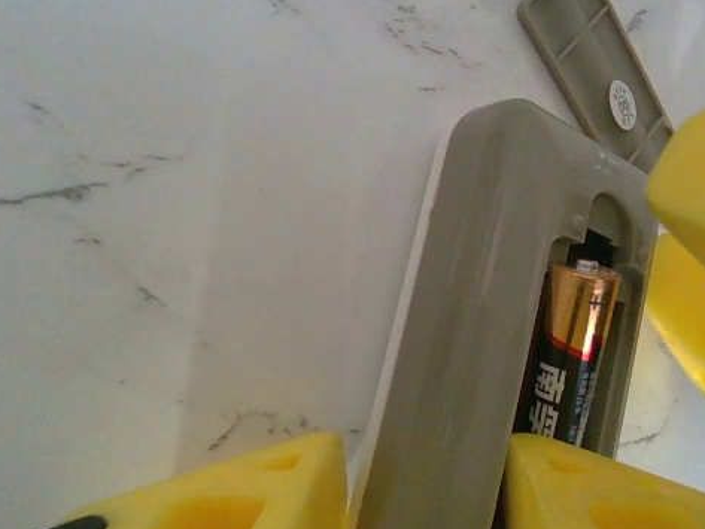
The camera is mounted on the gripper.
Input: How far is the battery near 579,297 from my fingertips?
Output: 3.7 centimetres
